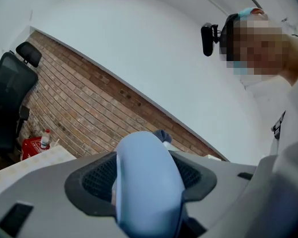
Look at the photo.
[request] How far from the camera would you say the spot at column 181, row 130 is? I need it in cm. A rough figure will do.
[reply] 92 cm
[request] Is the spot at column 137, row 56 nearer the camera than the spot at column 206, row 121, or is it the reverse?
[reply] the spot at column 137, row 56
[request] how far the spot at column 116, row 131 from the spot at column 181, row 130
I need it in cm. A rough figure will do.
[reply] 66 cm
